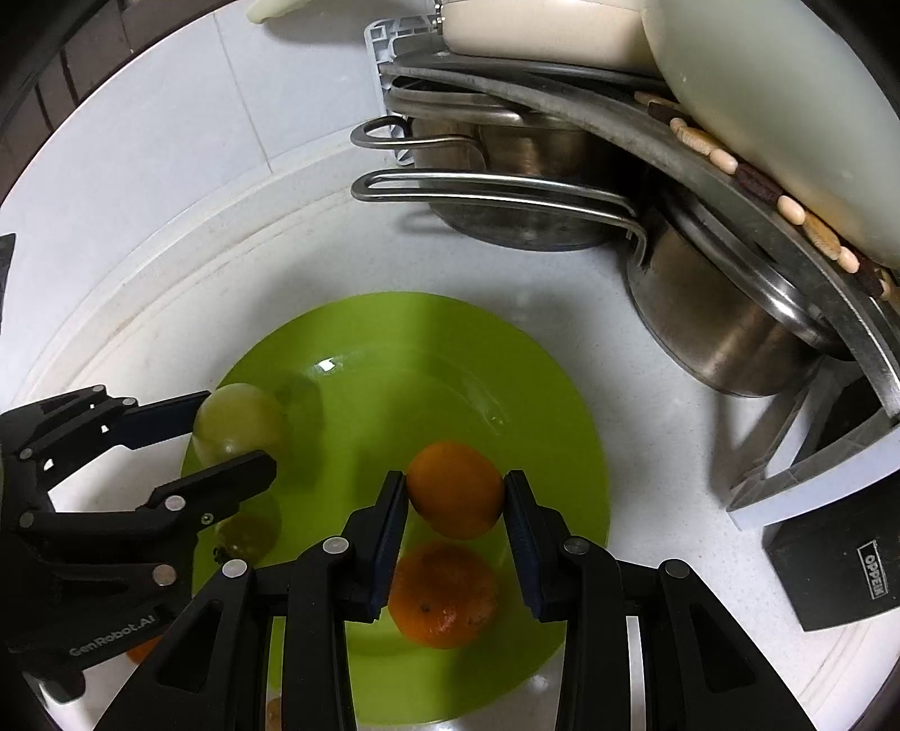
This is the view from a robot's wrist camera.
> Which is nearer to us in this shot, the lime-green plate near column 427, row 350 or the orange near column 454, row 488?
The orange is closest.
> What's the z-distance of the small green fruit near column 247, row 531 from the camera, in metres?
The small green fruit near column 247, row 531 sits about 0.127 metres away.
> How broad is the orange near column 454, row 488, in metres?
About 0.035 metres.
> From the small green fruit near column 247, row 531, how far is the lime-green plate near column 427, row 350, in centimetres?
~12.9 centimetres
